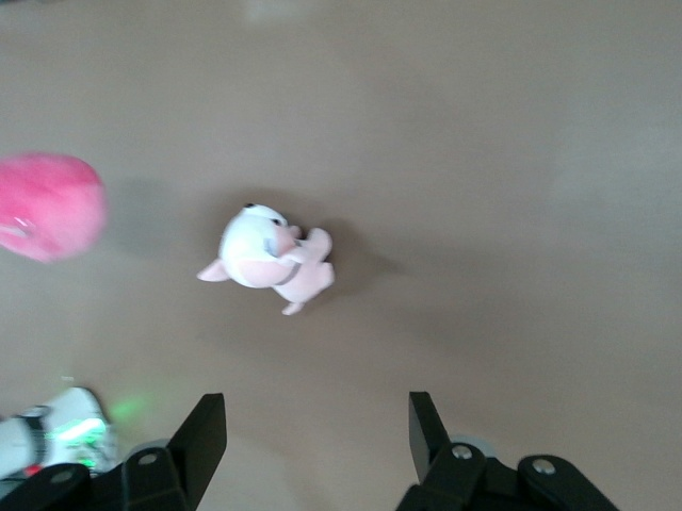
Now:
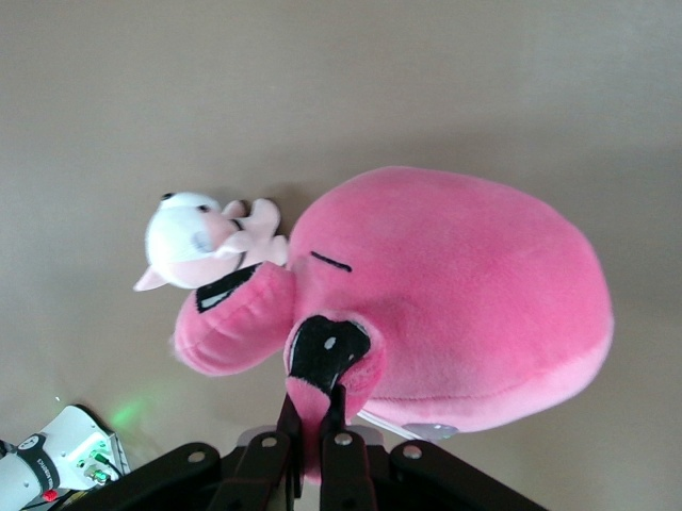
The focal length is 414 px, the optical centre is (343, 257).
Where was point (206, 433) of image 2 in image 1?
hidden
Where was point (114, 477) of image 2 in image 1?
[97, 469]
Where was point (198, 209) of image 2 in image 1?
[272, 221]
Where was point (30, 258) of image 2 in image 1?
[91, 242]
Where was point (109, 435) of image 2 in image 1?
[107, 425]
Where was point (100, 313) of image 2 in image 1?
[138, 304]
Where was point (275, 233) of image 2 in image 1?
[324, 259]
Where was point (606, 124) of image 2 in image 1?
[620, 221]
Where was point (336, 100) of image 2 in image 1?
[401, 161]
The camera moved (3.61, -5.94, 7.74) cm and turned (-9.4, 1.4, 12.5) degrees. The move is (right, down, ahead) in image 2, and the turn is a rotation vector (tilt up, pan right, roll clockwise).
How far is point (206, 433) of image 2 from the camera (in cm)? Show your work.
Same point in image 1: hidden, so can't triangulate
Estimated depth ≈ 82.4 cm
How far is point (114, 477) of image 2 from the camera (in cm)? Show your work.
Same point in image 1: (97, 469)
Lens distortion: small
Corrected for the turn = (97, 469) rotated by (9.4, -1.4, -12.5) degrees = (144, 437)
Shift in y = 437 - 477 = -40 px
Pixels from centre = 437 - 257 = 180 px
Depth = (focal length × move down - pixels from centre × move ahead) / shift = (414 × (-5.94) - 180 × 7.74) / (-40) = (-2459.16 - 1393.2) / (-40) = -3852.36 / (-40) = 96.3 cm
